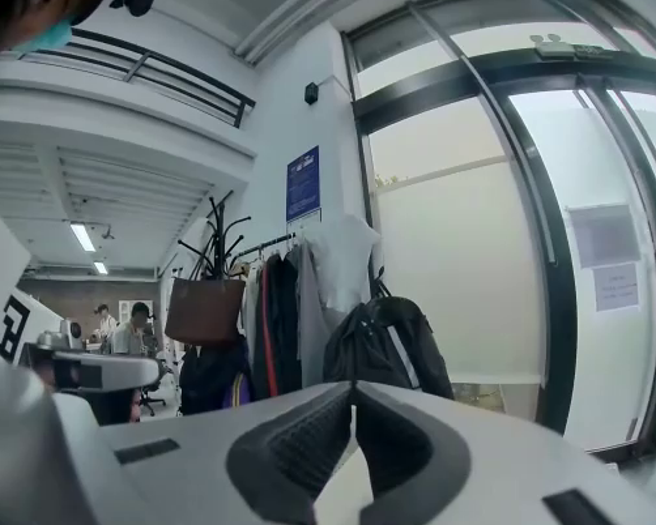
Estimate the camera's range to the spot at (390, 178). ~1.26 m
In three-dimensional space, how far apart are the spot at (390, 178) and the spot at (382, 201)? ~0.18 m
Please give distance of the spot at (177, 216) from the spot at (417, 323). ~3.39 m
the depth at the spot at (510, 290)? ~0.72 m
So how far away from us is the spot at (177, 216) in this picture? ~2.64 m
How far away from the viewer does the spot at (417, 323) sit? ~0.60 m
